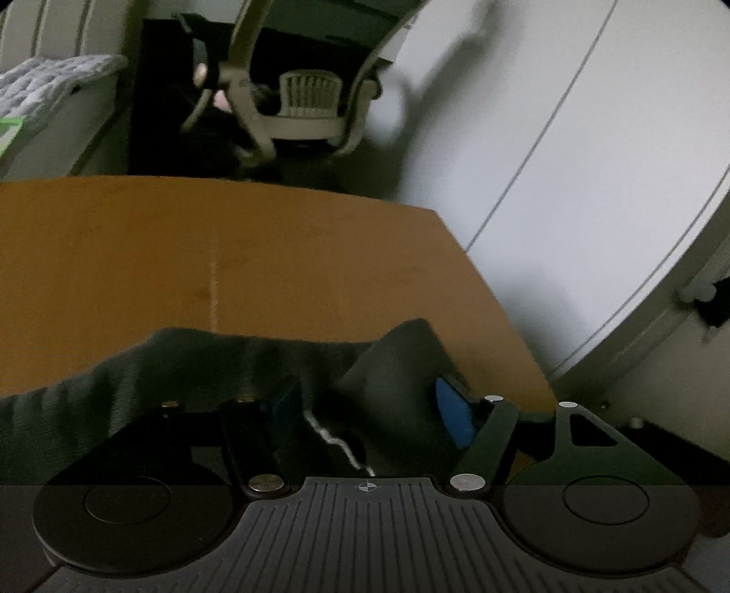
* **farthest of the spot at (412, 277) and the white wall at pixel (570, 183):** white wall at pixel (570, 183)
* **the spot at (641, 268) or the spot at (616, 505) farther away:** spot at (641, 268)
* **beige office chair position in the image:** (310, 104)
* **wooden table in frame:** Yes.
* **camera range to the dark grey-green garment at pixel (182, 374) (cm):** 14.6
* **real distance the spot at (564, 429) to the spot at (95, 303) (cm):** 24.4
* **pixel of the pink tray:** Not in frame.
